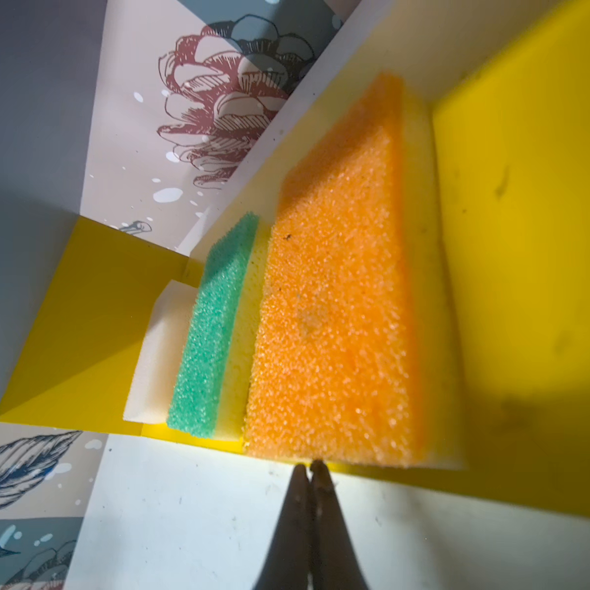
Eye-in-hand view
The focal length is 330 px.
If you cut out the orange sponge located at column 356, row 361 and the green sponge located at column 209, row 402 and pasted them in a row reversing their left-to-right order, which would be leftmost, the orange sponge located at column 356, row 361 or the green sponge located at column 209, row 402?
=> the orange sponge
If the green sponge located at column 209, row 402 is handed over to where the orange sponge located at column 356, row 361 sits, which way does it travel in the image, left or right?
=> right
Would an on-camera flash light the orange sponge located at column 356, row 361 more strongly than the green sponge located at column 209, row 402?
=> yes
